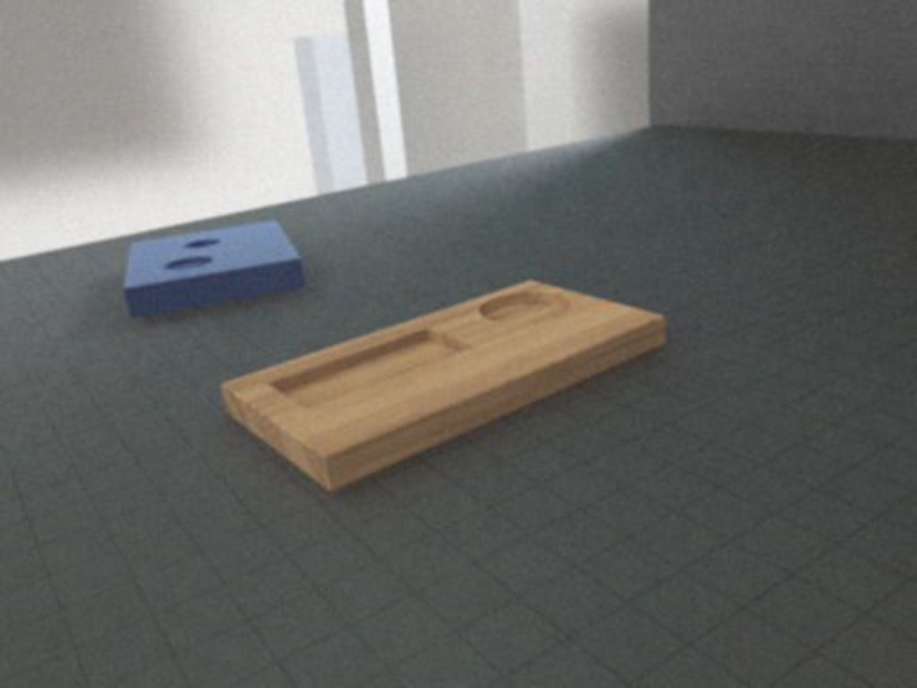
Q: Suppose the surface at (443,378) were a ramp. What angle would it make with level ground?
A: about 0°
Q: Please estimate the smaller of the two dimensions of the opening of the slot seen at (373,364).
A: about 1.1 inches
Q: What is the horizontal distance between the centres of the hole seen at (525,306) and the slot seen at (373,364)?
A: about 2.8 inches
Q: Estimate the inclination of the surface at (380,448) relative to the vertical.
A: about 0°
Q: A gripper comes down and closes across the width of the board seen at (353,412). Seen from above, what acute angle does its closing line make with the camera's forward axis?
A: about 37°
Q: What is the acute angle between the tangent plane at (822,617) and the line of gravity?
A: about 90°
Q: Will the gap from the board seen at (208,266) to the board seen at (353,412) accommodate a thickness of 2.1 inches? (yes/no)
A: yes
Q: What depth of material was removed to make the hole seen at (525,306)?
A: about 0.2 inches
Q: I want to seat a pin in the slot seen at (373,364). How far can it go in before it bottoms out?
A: about 0.2 inches
